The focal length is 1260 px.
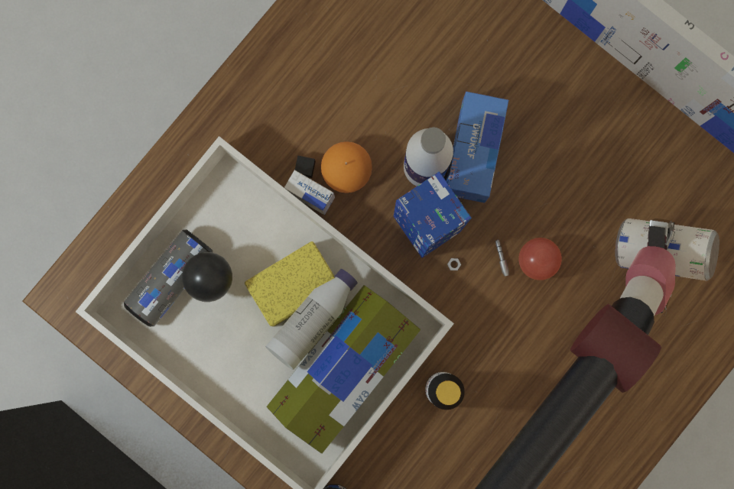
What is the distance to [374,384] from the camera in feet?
5.470

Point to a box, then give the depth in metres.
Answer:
(430,214), 1.553 metres

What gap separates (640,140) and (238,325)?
61.4cm

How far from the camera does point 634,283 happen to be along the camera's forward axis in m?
1.550

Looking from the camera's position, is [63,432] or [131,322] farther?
[63,432]

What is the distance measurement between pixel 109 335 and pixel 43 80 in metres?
1.149

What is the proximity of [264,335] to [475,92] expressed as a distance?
450mm

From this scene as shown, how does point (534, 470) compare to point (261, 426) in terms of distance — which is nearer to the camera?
point (534, 470)

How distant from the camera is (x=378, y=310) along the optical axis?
1.642 metres

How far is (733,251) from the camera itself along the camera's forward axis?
1746 mm

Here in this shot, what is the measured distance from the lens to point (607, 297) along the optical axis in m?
1.741

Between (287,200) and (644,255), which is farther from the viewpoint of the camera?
(287,200)

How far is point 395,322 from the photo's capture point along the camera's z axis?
1655 millimetres

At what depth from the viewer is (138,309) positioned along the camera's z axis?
5.531ft

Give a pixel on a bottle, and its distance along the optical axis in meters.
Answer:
[427,155], 1.560 meters

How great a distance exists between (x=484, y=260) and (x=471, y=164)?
0.479 feet

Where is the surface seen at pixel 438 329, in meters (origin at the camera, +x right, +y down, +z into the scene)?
(0.098, 0.117, 1.736)

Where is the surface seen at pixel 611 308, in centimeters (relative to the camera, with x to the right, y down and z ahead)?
(28.3, 7.4, 146.2)

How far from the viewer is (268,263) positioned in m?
1.743
